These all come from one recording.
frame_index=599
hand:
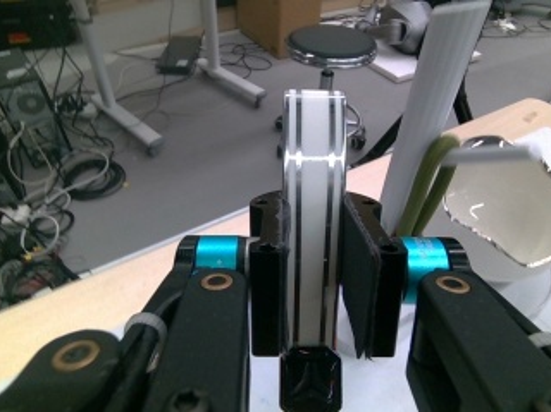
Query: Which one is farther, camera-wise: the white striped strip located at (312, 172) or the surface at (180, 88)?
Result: The surface at (180, 88).
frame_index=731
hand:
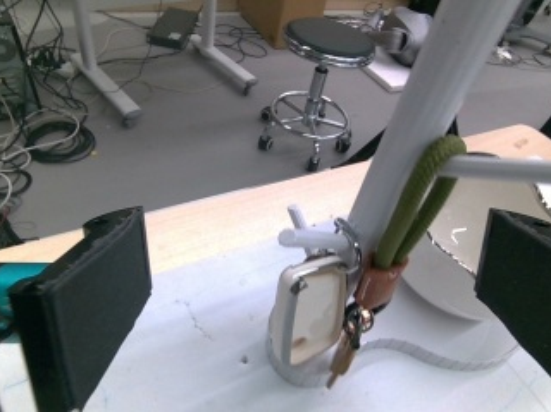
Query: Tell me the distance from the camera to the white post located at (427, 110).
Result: Depth: 13 cm.
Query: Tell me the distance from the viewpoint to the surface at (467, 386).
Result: Roughly 28 cm from the viewpoint.
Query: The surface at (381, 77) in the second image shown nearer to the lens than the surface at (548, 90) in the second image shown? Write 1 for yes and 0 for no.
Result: 1
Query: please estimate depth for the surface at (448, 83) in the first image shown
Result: It's roughly 16 cm from the lens.
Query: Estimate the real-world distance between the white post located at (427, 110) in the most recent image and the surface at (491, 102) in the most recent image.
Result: My estimate is 242 cm.
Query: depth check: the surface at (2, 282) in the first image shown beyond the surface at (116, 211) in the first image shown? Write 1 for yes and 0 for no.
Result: 0
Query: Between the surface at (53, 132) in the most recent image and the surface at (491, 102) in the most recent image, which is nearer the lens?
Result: The nearer one is the surface at (53, 132) in the most recent image.
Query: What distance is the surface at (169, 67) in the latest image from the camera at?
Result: The camera is 181 cm from the surface at (169, 67) in the latest image.
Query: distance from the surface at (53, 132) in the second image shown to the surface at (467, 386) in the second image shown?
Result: My estimate is 147 cm.
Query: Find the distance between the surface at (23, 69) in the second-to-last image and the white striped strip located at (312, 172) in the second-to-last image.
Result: 161 cm
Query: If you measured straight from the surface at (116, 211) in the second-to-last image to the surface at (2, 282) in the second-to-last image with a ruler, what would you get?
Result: Looks like 39 cm.
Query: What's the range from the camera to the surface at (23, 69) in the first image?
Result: I'd estimate 133 cm.
